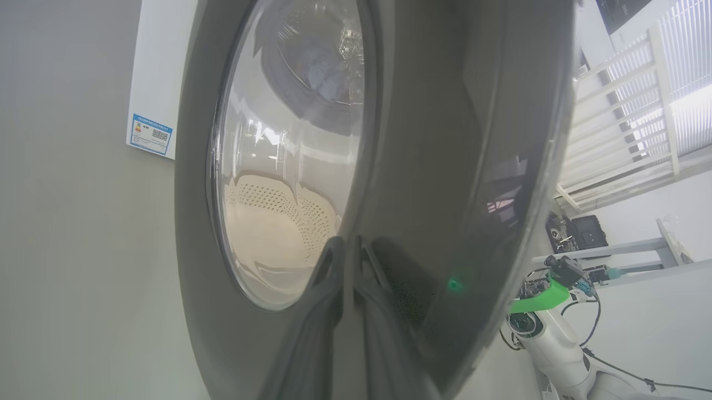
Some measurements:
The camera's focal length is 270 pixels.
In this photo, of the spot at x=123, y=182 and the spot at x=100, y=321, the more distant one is the spot at x=123, y=182.
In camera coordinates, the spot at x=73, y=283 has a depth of 46 cm.
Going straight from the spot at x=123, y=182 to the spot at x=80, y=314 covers 26 cm.
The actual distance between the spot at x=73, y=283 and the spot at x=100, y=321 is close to 9 cm.
